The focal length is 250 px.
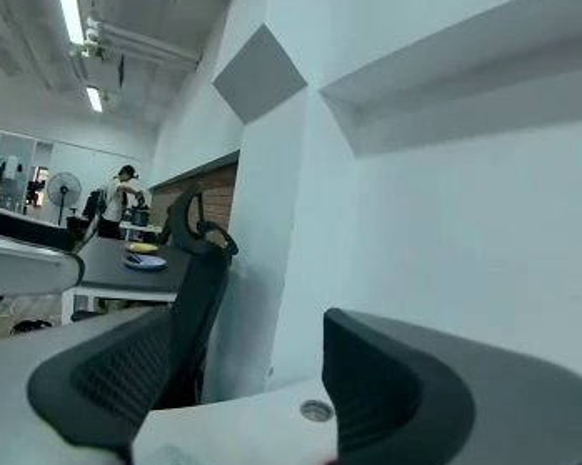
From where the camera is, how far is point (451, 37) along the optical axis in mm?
343

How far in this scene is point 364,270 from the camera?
0.663m

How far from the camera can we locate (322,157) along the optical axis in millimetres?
634

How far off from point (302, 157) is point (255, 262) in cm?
33.1

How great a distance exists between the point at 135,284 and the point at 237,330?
591 mm

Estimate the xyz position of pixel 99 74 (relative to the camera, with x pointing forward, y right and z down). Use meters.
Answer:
(2.735, -2.998, -2.456)

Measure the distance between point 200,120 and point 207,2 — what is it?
1.414m

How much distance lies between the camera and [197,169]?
71.25 inches

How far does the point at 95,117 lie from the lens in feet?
11.505

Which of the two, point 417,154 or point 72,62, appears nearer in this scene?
point 417,154

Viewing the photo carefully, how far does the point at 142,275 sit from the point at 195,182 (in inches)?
49.55

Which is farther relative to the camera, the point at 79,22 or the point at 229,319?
the point at 79,22

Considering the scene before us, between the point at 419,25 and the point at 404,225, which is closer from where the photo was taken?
the point at 419,25

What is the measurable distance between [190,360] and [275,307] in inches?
9.18

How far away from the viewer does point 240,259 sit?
81.4 cm

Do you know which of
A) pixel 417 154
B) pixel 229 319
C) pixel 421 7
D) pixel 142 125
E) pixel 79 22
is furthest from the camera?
pixel 142 125

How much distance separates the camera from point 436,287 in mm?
511

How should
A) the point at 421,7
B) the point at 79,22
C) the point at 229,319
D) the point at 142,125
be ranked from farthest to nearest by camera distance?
the point at 142,125 → the point at 79,22 → the point at 229,319 → the point at 421,7

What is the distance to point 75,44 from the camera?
192.2 centimetres

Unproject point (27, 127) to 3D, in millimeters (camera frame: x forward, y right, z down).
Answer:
(2848, -4892, -1794)

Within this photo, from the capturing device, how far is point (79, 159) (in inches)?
137.92

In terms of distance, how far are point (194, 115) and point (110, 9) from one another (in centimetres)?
188.1

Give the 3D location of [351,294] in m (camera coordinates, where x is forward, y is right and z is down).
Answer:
(0.689, 0.163, 0.167)
